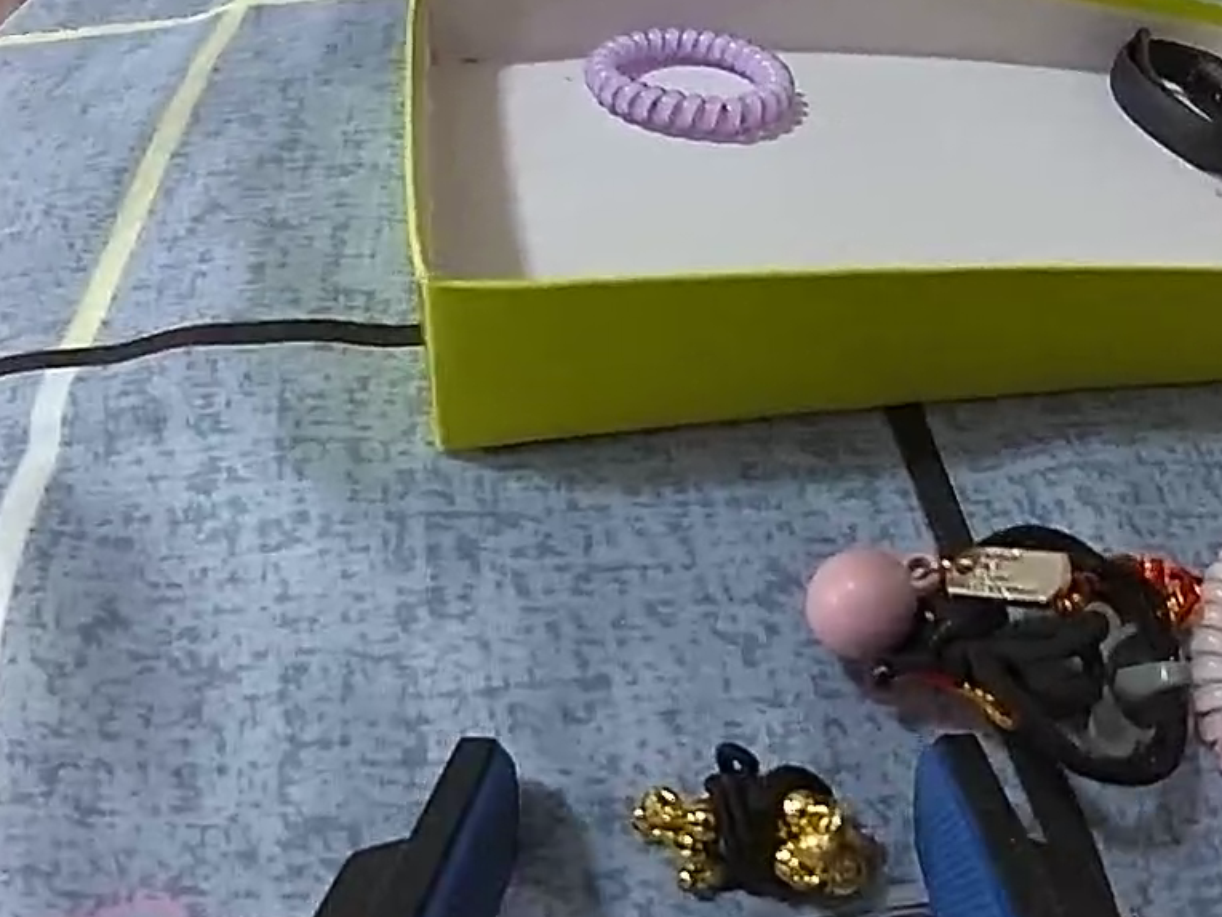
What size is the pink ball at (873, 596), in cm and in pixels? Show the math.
Real size ≈ 1.5 cm
Edges: (809, 629), (911, 578)
Apparent size = sqrt((911 - 809)^2 + (629 - 578)^2) = 114 px
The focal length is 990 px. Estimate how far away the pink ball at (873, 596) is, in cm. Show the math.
Distance = focal length * real size / apparent size = 990 * 1.5 / 114 = 13.0 cm
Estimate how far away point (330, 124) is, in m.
0.22
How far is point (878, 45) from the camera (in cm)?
26.5
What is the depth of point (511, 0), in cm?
23.2
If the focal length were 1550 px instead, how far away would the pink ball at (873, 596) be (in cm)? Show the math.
Distance = focal length * real size / apparent size = 1550 * 1.5 / 114 = 20.4 cm
